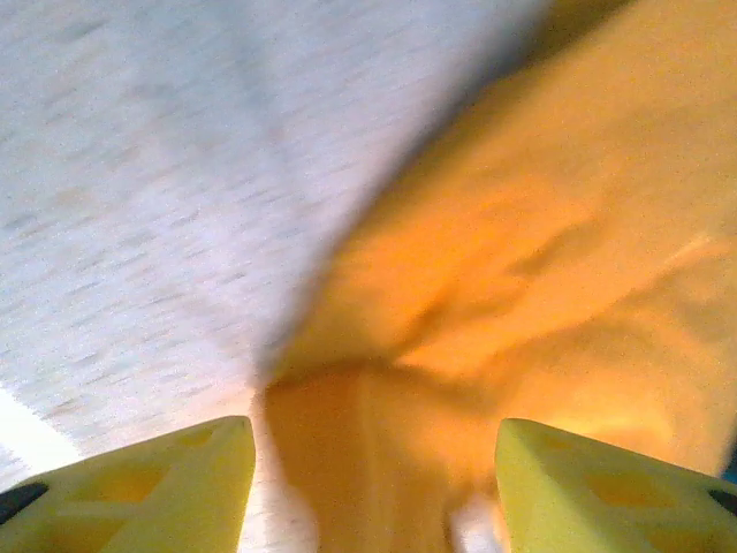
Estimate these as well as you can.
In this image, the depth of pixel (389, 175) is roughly 7 inches.
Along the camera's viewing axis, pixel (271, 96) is 6 inches out.
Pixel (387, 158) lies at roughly 7 inches from the camera.
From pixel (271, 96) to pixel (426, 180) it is 3 inches.
